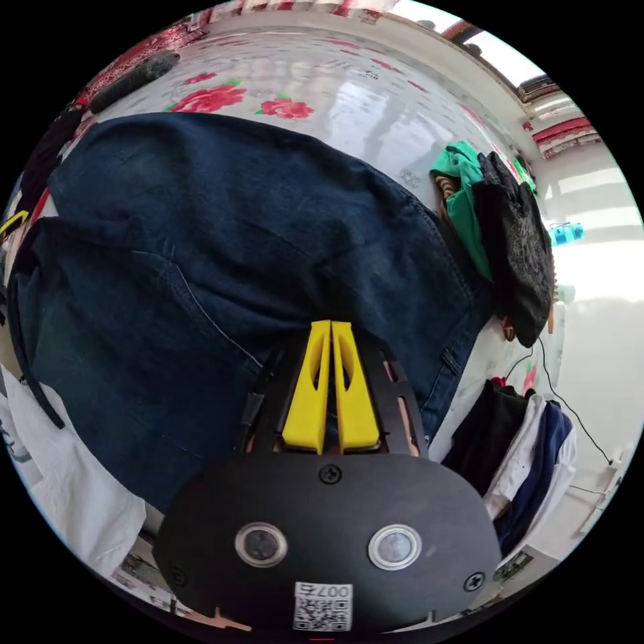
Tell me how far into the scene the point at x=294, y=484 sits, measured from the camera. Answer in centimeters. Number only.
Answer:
4.2
